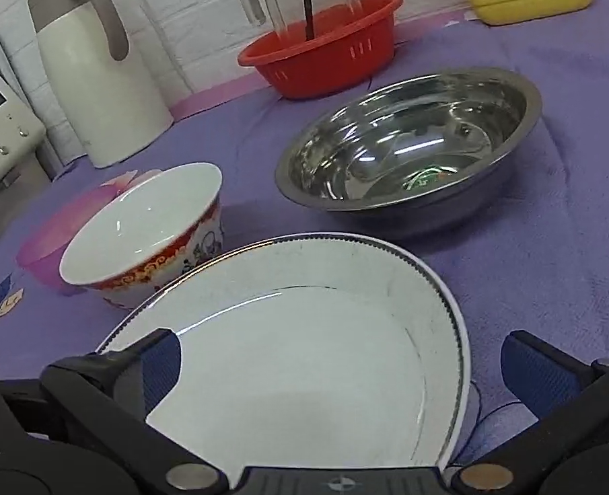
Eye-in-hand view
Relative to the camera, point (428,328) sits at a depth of 14.9 cm.
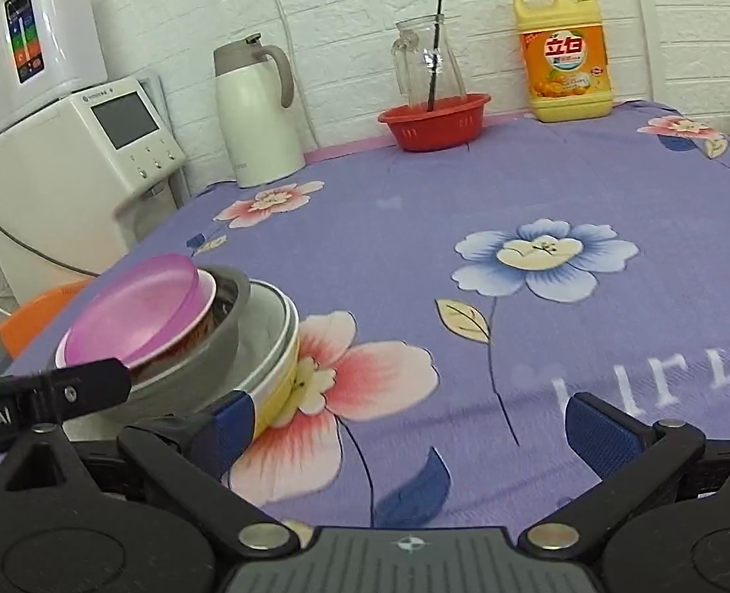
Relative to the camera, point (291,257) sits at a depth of 47.2 cm.
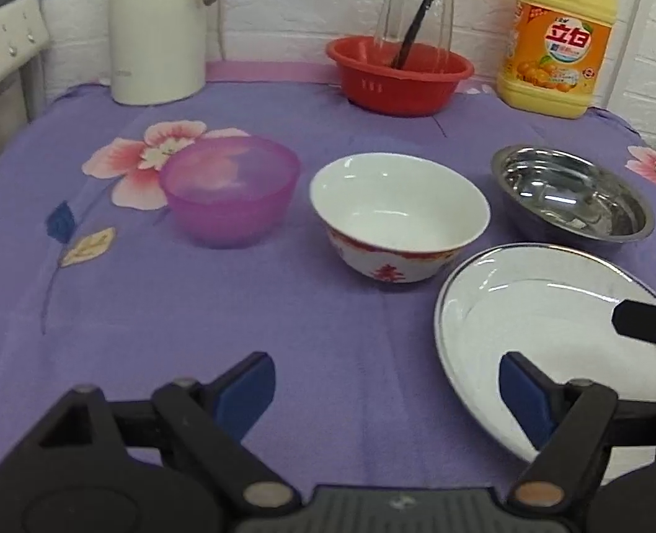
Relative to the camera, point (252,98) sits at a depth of 53.2 cm.
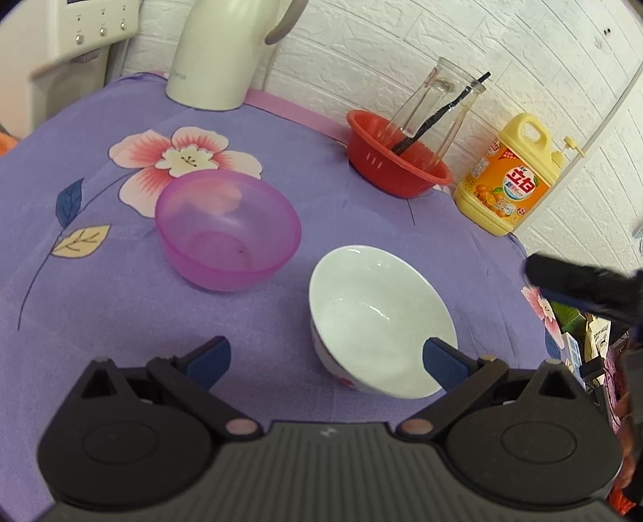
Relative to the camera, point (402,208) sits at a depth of 40.6 cm.
